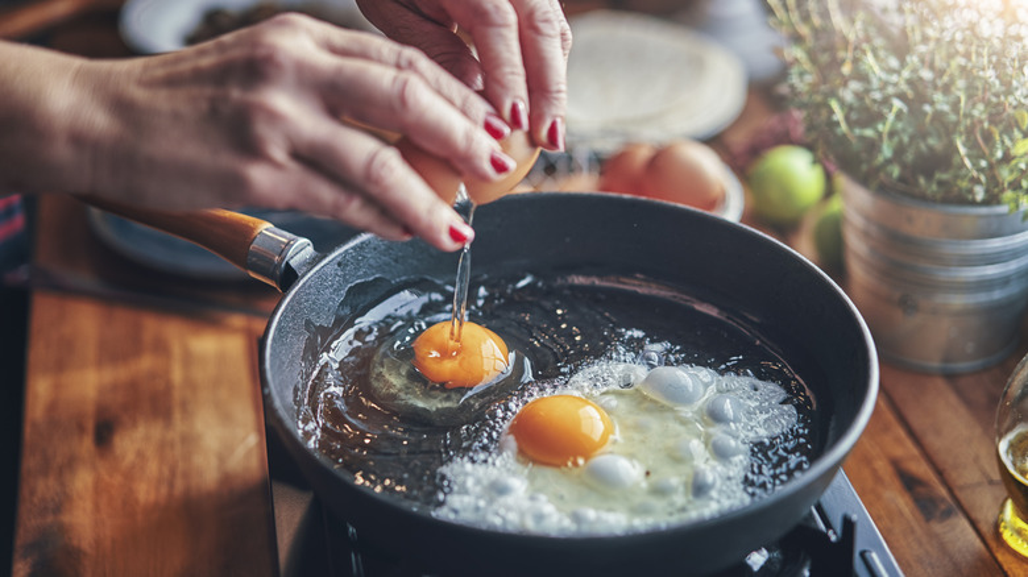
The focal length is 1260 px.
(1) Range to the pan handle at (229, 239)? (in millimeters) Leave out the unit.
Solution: 610
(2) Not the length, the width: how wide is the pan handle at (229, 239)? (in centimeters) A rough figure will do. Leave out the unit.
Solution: 2
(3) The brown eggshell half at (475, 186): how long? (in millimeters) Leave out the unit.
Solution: 51
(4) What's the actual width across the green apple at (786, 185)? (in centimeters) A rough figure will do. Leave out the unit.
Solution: 6
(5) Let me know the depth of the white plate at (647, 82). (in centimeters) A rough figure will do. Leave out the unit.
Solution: 107
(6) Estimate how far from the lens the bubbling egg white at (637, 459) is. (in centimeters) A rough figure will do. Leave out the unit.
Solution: 57
